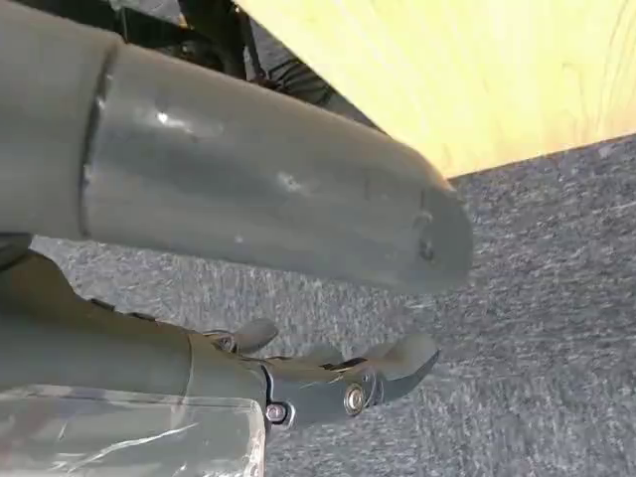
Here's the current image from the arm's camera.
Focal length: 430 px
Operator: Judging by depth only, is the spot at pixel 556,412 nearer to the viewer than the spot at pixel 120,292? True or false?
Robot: true
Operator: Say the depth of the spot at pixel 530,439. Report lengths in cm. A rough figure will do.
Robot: 62 cm
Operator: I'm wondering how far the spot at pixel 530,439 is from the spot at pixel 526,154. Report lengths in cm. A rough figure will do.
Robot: 41 cm
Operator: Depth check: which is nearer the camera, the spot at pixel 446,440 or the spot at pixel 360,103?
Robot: the spot at pixel 360,103
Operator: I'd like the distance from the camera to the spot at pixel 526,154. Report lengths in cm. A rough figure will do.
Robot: 62 cm
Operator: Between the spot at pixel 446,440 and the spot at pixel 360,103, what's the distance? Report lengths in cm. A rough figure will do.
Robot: 54 cm
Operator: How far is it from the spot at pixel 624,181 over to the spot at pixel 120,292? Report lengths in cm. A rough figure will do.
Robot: 103 cm
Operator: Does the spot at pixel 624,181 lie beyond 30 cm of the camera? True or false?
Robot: true
